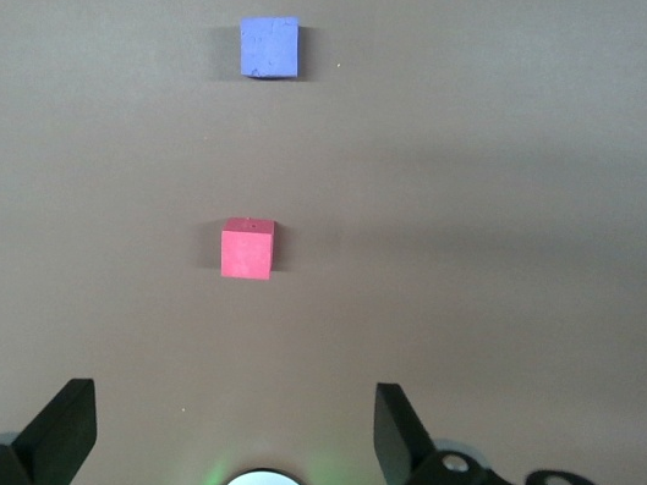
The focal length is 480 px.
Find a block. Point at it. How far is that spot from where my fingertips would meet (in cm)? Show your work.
Where the fingertips would meet: pixel (235, 410), depth ~ 16.4 cm
Block: pixel (268, 39), depth ~ 50.4 cm
Ahead = object depth - fingertip depth = 50.4 - 16.4 = 34.0 cm
Right of the fingertips ~ 1.3 cm
Down from the fingertips ~ -26.7 cm
Distance = sqrt(ahead**2 + right**2 + down**2) = sqrt(34.0**2 + 1.3**2 + (-26.7)**2) = 43.3 cm
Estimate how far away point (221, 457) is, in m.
0.735
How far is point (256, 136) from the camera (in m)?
0.591
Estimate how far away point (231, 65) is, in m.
0.569
